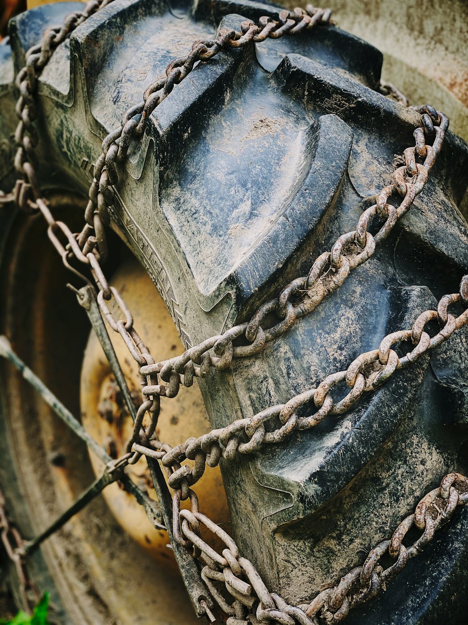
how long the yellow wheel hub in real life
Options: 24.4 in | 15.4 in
15.4 in
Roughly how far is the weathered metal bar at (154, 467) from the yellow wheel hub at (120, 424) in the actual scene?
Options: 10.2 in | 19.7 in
10.2 in
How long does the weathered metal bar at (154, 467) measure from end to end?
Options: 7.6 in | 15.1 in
15.1 in
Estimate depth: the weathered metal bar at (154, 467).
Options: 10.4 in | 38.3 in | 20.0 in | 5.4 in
38.3 in
